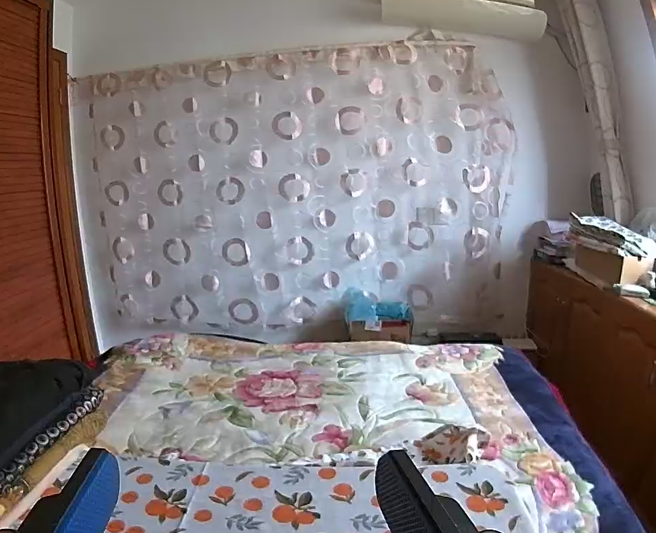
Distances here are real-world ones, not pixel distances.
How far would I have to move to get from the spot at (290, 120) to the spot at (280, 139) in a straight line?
0.11 m
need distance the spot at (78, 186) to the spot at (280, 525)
2.25 m
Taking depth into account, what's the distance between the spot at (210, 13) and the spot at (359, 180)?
1.21 m
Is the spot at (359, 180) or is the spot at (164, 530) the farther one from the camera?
the spot at (359, 180)
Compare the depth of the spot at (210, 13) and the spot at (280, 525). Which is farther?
the spot at (210, 13)
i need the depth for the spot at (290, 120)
2.13 m
